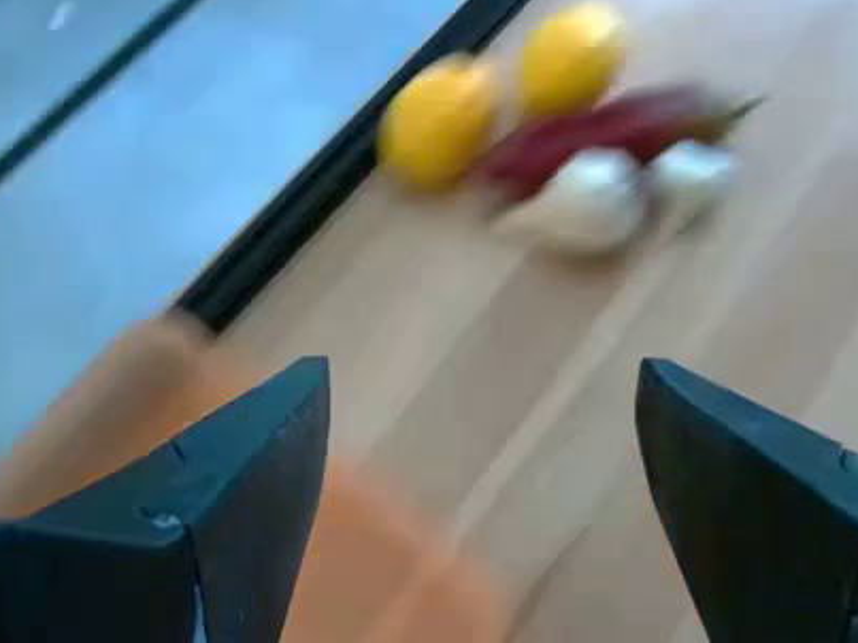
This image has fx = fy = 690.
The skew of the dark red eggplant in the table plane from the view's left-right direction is 16 deg.
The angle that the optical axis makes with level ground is 66 deg.
